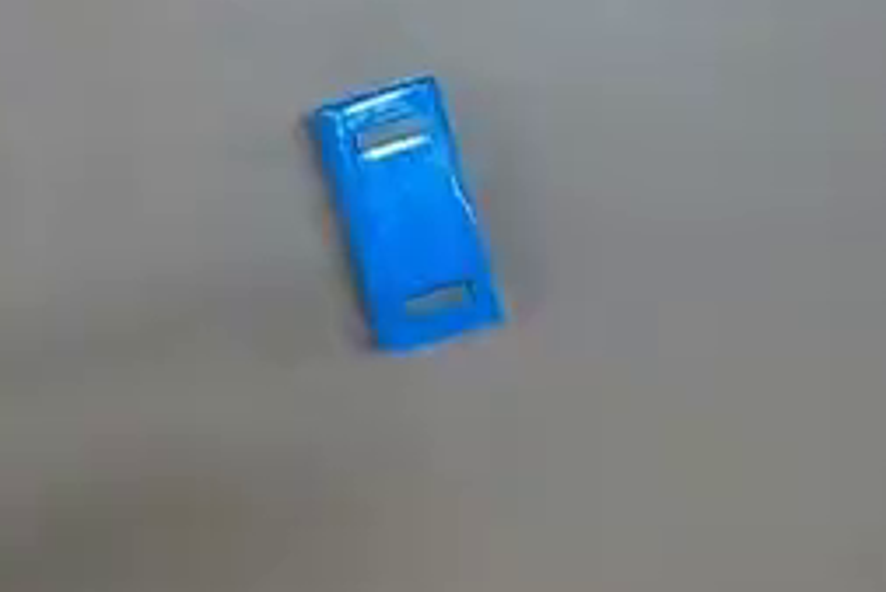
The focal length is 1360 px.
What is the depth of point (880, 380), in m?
0.60
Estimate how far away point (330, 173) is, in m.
0.57
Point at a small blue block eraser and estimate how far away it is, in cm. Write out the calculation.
Pixel: (386, 138)
Edge pixels: (371, 93), (444, 338)
Size in pixels = sqrt((444 - 371)^2 + (338 - 93)^2) = 256 px
Physical size ≈ 10.6 cm
Distance from the camera = focal length * physical size / size in pixels = 1360 * 10.6 / 256 = 56.3 cm
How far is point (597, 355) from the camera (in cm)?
60.1
